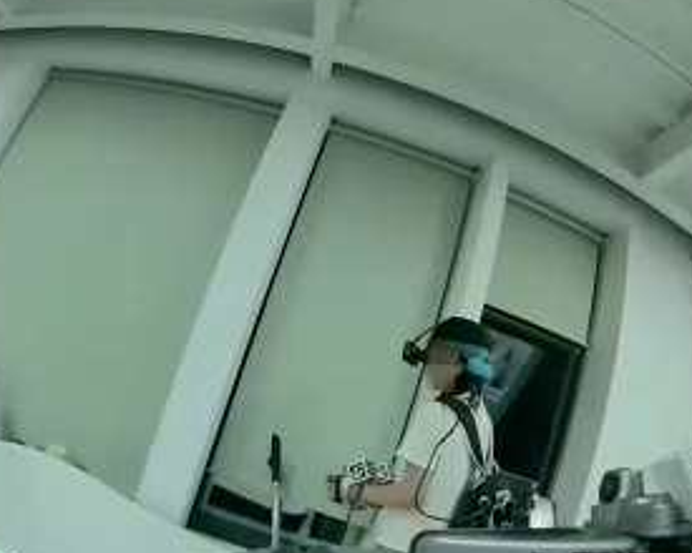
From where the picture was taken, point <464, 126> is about 1.8 meters away.
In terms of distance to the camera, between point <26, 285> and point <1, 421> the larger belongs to point <26, 285>.
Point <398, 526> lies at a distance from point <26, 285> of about 1.9 meters.
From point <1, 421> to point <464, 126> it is 2.6 meters.
